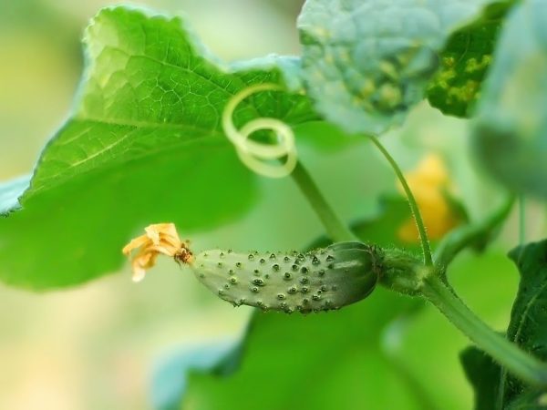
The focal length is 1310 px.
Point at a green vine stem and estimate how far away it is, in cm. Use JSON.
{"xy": [410, 201], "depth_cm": 40.3}
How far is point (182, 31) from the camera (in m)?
0.39
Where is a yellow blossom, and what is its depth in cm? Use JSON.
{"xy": [429, 199], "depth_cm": 57.7}
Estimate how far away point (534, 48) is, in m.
0.30
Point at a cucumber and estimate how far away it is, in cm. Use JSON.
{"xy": [292, 276], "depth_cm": 38.9}
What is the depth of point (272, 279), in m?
0.39
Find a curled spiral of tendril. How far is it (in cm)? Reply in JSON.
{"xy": [260, 148], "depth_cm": 45.3}
